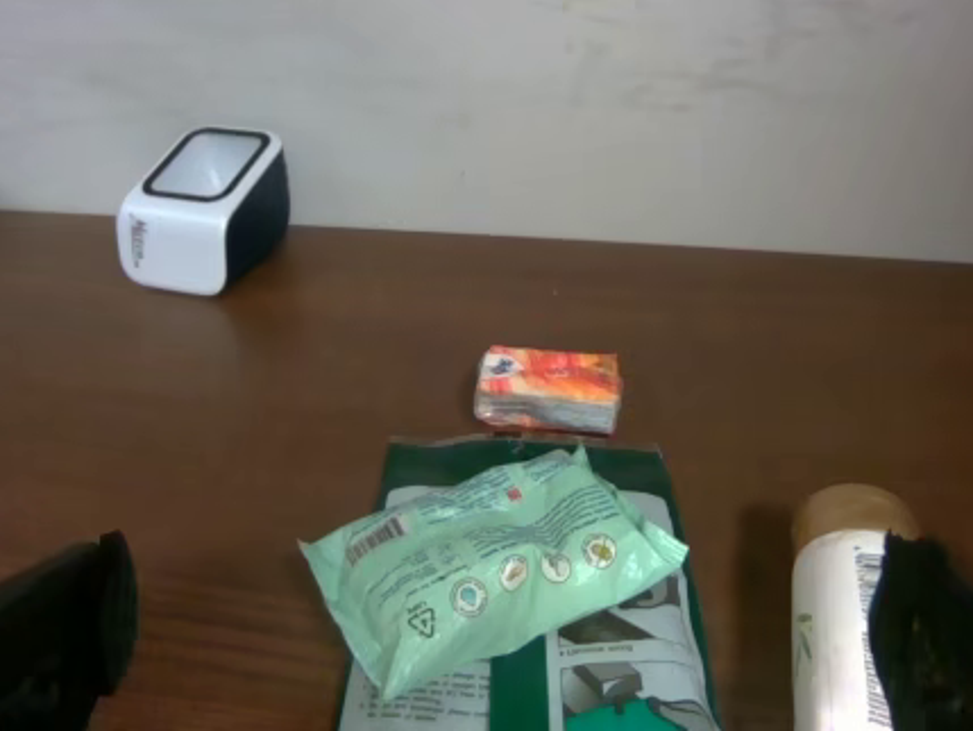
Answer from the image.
How far apart sideways are the gripper tips and the barcode at pixel column 391, row 530, and in what direction in centimetres? Round it. Just the number. Count right as positive. -> -4
Along the direction of approach, how far does the barcode at pixel column 391, row 530 lie ahead of the tips in centimetres? Round it. Just the number. -> 15
How far does the camera sit from the teal pouch at pixel column 502, row 557 in centimetres? Round it. Just the number. -> 26
